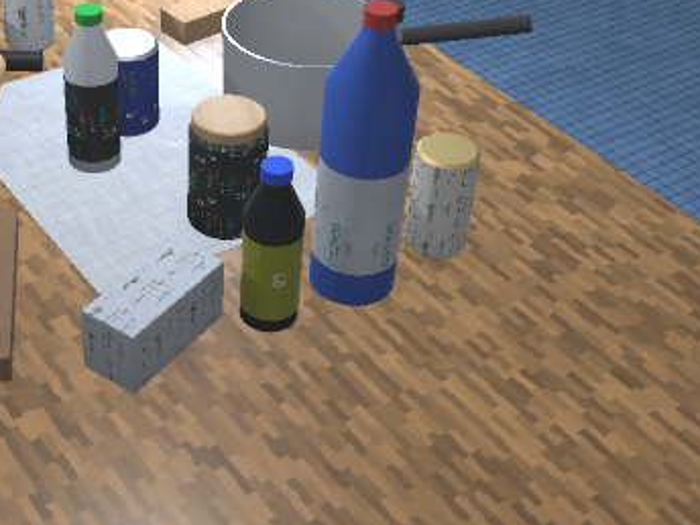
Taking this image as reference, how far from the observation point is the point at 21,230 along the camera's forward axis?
4.196ft

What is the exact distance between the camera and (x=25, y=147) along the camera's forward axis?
54.98 inches

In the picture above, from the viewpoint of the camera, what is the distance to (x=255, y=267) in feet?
3.76

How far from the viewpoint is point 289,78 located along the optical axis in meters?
1.38

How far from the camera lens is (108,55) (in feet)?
4.24

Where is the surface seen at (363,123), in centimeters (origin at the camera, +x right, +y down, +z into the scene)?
(1.1, -12.6, 109.6)

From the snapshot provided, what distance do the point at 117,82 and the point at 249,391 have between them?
0.40 metres

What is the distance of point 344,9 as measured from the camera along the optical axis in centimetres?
152.0

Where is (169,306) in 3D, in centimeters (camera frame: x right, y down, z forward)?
(-16.3, 3.9, 110.3)

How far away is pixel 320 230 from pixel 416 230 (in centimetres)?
13.2

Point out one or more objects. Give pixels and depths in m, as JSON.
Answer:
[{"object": "bottle", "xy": [92, 94], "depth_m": 1.303}, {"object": "can", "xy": [442, 194], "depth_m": 1.245}, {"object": "box", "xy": [194, 17], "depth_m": 1.602}]

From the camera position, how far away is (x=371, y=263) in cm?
120.1

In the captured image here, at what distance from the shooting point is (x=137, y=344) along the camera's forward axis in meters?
1.08
